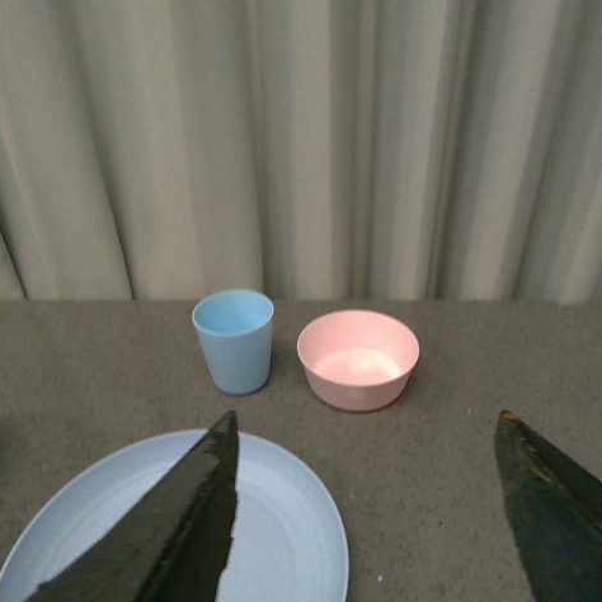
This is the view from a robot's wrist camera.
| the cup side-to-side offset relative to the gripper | Left by 8.3cm. |
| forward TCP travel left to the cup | 30.5cm. |
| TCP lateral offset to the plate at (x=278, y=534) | Left by 3.6cm. |
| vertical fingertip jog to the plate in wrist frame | Down by 25.4cm. |
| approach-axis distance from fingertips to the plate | 16.0cm. |
